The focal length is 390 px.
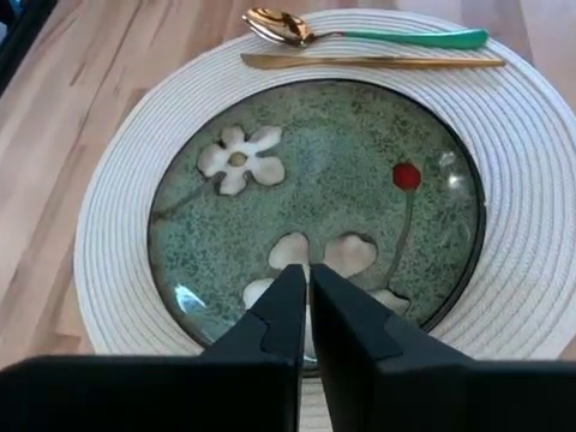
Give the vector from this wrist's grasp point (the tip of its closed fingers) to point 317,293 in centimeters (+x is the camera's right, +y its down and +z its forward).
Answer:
(0.4, -0.3, -1.9)

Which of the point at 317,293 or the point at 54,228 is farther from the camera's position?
the point at 54,228

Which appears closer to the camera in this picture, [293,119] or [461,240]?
[461,240]

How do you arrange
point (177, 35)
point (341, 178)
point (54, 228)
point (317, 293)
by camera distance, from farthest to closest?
point (177, 35) > point (54, 228) > point (341, 178) > point (317, 293)

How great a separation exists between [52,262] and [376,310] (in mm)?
304

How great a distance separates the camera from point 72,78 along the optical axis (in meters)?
0.42

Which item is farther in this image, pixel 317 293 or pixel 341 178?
pixel 341 178

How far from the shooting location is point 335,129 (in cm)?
28.9

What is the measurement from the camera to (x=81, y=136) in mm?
368

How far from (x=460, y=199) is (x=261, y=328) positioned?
0.646 feet

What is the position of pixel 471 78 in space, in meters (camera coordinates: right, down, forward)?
(0.137, -0.103, 0.301)

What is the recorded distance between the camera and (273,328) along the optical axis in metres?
0.07

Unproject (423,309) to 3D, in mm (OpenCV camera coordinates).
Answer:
(69, 48, 205)

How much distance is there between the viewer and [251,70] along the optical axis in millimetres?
358

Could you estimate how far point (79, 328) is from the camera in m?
0.27

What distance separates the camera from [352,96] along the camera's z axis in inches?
11.37

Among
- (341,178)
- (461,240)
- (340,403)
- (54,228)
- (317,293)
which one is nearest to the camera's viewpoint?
(340,403)

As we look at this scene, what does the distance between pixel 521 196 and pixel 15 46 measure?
0.57 meters

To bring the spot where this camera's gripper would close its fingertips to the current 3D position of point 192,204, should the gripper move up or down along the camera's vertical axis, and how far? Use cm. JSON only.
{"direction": "up", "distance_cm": 2.9}

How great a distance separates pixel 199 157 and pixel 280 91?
80 millimetres

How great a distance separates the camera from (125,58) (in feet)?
1.37

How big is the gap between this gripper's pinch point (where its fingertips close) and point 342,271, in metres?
0.13

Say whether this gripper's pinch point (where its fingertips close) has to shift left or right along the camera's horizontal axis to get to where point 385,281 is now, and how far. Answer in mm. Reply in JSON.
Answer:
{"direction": "right", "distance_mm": 53}

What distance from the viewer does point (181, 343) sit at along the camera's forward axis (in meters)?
0.24

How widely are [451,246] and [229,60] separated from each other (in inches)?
10.54

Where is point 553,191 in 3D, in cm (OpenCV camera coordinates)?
(16.0, -1.5, 24.4)

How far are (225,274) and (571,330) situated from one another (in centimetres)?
19.2
